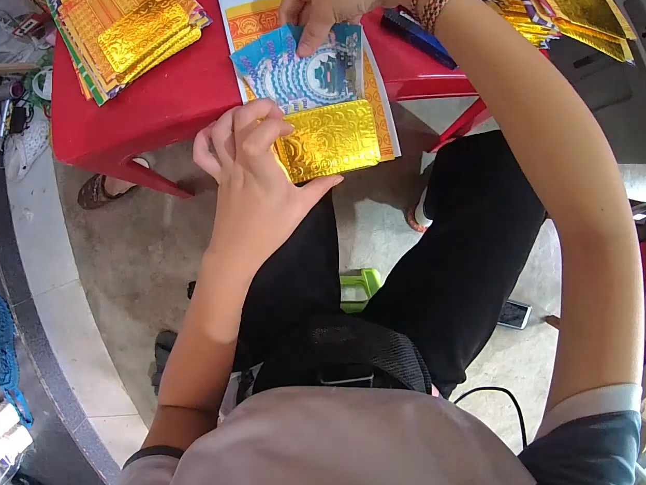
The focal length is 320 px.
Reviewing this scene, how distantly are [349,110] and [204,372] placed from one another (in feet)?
0.95

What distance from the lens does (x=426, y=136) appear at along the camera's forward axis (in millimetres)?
774

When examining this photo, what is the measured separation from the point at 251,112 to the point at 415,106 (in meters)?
0.68

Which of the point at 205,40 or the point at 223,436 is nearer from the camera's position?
the point at 223,436

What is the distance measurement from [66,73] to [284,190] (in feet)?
1.04

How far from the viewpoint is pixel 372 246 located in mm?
809

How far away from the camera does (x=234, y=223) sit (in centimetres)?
25.4

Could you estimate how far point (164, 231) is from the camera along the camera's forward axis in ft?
2.58

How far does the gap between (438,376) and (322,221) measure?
0.27 meters

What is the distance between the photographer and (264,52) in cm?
25.0

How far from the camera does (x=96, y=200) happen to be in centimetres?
71.4

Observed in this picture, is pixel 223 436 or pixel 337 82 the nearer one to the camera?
pixel 223 436

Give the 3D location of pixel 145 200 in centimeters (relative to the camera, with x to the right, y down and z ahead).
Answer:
(-47.7, -12.1, 76.6)

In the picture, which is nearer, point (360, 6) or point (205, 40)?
point (360, 6)

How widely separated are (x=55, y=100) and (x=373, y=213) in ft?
2.33

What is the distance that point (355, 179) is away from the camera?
0.78m

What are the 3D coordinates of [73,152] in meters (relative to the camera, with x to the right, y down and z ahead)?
(-0.280, -0.107, 0.270)

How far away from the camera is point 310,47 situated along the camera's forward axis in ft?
0.81

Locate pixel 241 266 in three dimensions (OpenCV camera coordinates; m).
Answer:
(-0.069, 0.020, 0.264)

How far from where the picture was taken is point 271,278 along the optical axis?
1.166 feet

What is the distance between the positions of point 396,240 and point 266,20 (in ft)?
2.08
